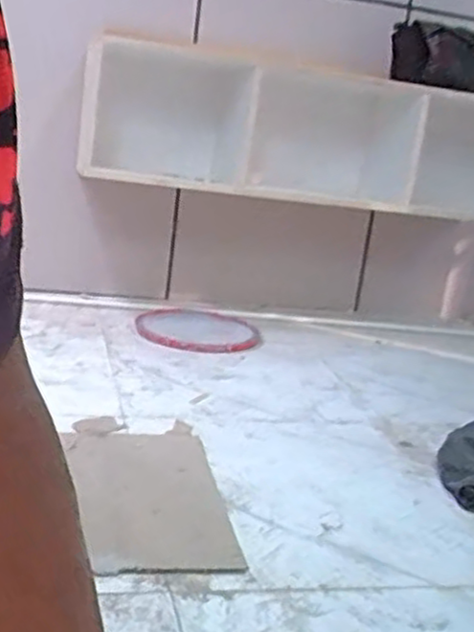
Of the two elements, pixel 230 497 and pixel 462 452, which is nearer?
pixel 230 497

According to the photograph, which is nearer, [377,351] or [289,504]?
[289,504]

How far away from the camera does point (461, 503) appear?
1.057m

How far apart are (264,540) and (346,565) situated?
0.339ft

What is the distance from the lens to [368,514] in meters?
0.970

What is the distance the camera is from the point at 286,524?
36.52 inches

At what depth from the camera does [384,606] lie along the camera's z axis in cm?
78.5

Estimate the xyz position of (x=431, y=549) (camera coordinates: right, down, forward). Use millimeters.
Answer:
(242, 291, 917)

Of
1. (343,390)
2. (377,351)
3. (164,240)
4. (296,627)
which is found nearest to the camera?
(296,627)

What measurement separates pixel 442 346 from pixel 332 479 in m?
0.911

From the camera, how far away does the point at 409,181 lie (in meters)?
1.680

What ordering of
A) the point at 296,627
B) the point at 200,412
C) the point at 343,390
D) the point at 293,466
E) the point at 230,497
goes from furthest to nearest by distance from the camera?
the point at 343,390 → the point at 200,412 → the point at 293,466 → the point at 230,497 → the point at 296,627

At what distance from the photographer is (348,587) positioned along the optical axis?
2.661 ft

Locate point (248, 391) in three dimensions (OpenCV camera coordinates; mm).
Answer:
(21, 144, 1387)

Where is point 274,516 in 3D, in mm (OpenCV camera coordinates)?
(47, 256, 927)

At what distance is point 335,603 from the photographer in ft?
2.552

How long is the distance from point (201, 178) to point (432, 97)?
0.528 m

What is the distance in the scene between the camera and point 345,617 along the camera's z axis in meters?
0.759

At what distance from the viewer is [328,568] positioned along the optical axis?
0.854m

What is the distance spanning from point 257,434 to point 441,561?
0.402 m

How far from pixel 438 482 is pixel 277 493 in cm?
25.7

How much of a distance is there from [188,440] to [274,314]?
821 mm
